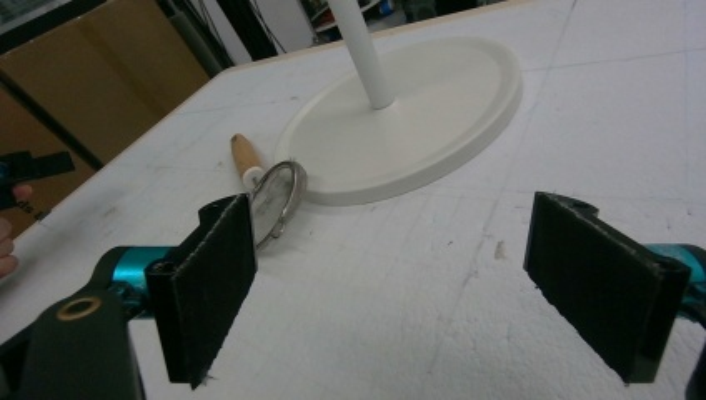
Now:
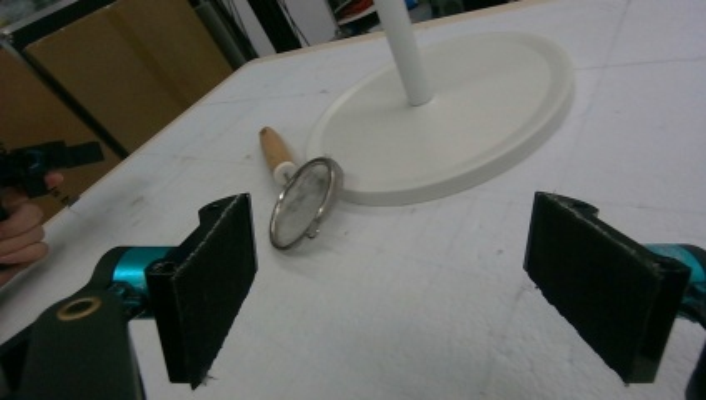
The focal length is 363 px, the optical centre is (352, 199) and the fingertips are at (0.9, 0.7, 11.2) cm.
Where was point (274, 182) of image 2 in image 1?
[243, 187]
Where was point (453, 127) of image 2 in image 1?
[411, 128]
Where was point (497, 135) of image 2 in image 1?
[450, 135]
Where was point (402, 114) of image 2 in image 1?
[365, 117]
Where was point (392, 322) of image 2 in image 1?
[350, 313]
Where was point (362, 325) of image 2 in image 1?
[323, 318]
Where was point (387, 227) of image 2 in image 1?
[348, 225]
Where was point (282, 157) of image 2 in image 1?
[250, 162]
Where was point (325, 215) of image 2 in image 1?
[289, 216]
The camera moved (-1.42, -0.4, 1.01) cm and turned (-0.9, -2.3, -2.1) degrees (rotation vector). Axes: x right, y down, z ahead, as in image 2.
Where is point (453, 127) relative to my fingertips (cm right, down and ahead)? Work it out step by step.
Same point in image 1: (411, 128)
Lens distortion: small
Corrected for the turn = (411, 128) rotated by (0.9, 2.3, 2.1) degrees = (429, 124)
Shift in x = 429 - 453 = -24 px
Pixels from centre = 429 - 352 = 77 px
Depth = (focal length · move right - pixels from centre · move ahead) / shift = (363 · (-1.42) - 77 · 1.01) / (-24) = (-515.46 - 77.77) / (-24) = -593.23 / (-24) = 24.7 cm
Right of the camera = (x - centre x) · depth / focal length = (453 - 352) · 24.7 / 363 = 6.9 cm
Down from the camera = (y - centre y) · depth / focal length = (127 - 199) · 24.7 / 363 = -4.9 cm
Offset = (right, down, depth) - fingertips = (6.9, -4.9, 24.7) - (0.9, 0.7, 11.2) = (6.0, -5.6, 13.5) cm
If I closed now, would that point be between the fingertips? no
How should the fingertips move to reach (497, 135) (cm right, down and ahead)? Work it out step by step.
Same point in image 1: (450, 135)
Lens distortion: small
Corrected for the turn = (450, 135) rotated by (0.9, 2.3, 2.1) degrees = (469, 132)
Shift in x = 469 - 497 = -28 px
Pixels from centre = 469 - 352 = 117 px
Depth = (focal length · move right - pixels from centre · move ahead) / shift = (363 · (-1.42) - 117 · 1.01) / (-28) = (-515.46 - 118.17) / (-28) = -633.63 / (-28) = 22.6 cm
Right of the camera = (x - centre x) · depth / focal length = (497 - 352) · 22.6 / 363 = 9.0 cm
Down from the camera = (y - centre y) · depth / focal length = (135 - 199) · 22.6 / 363 = -4.0 cm
Offset = (right, down, depth) - fingertips = (9.0, -4.0, 22.6) - (0.9, 0.7, 11.2) = (8.1, -4.7, 11.4) cm
If I closed now, would that point be between the fingertips? no
